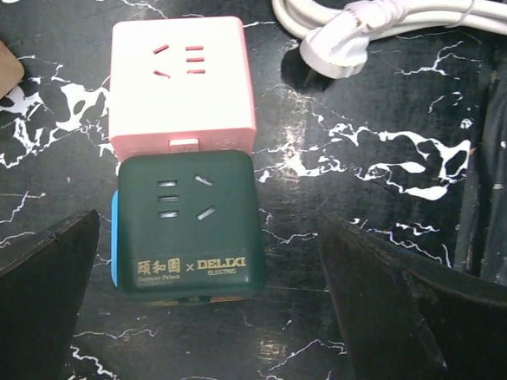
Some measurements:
depth to the pink socket cube at [182, 102] (meters): 0.150
gripper opening for the pink socket cube at [182, 102] (meters): 0.058
the dark green socket cube at [190, 243] width (real) (meters): 0.054
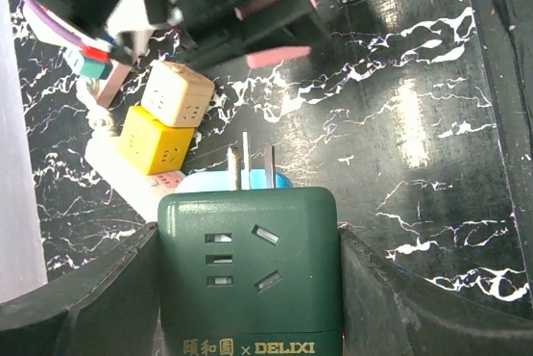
depth to the yellow cube at [154, 143] (meters): 0.466
gripper opening for the yellow cube at [154, 143] (meters): 0.078
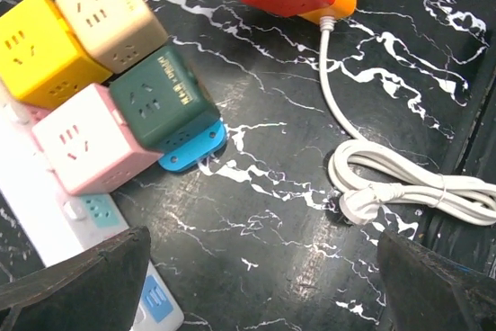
depth to the pink plug at [93, 151] (meters): 0.273
gripper opening for the pink plug at [93, 151] (meters): 0.062
